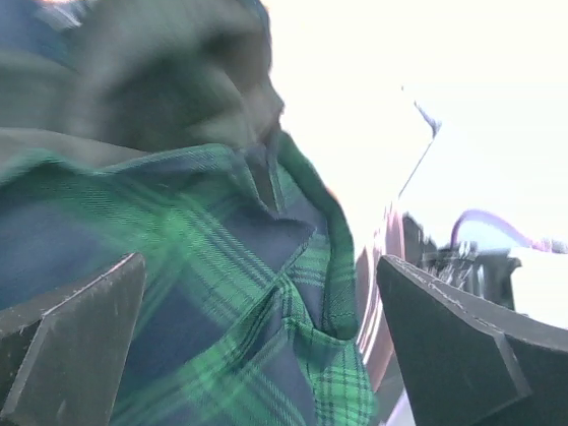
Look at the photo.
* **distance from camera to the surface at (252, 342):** 23.1 centimeters.
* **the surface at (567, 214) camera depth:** 59.6 centimeters.
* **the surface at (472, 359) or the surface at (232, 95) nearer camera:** The surface at (472, 359).
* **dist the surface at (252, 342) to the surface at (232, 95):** 14.1 centimeters.
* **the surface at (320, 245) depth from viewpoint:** 27.9 centimeters.
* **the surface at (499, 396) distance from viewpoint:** 7.6 centimeters.
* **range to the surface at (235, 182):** 20.9 centimeters.
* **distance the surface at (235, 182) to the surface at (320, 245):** 9.5 centimeters.
